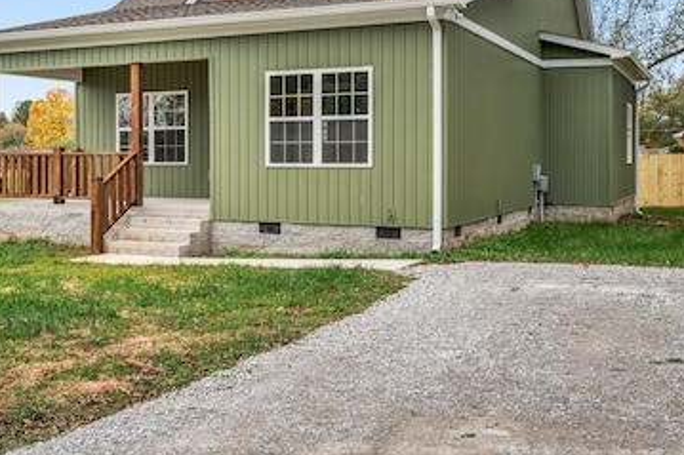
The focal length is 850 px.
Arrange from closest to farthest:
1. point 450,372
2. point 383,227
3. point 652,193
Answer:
point 450,372 → point 383,227 → point 652,193

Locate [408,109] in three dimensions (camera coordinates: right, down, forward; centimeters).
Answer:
(90, -162, 1170)

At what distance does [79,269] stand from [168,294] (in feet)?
8.73

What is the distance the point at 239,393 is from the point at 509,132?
10.7m

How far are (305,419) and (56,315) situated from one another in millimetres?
3564

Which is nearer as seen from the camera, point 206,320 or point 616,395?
point 616,395

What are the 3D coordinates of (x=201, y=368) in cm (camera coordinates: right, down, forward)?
(-98, 97, 591)

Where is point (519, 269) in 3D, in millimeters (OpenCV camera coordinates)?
(2180, 506, 10875)

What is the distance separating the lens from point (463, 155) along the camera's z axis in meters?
12.5

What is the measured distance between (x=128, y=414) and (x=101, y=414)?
154mm

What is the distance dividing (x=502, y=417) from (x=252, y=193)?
8.24 meters

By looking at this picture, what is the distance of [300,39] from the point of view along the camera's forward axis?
477 inches

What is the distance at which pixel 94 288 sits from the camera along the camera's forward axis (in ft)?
29.9

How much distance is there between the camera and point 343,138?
12134 millimetres

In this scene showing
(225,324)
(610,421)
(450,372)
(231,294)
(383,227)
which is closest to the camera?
(610,421)

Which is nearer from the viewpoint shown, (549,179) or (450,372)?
(450,372)

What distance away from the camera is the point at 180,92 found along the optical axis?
49.8 ft

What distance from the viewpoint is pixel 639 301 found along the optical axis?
28.7ft

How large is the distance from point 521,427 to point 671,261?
26.2ft

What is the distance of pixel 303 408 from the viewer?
5.01m

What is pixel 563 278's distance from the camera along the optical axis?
10.2 metres

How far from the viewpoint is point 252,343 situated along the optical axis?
6613mm

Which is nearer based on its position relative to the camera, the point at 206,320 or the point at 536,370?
the point at 536,370
